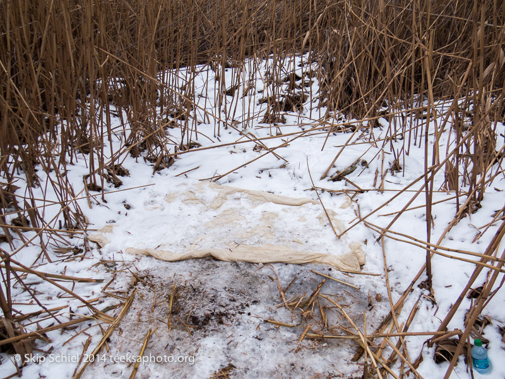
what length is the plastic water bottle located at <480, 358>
About 0.18 m.

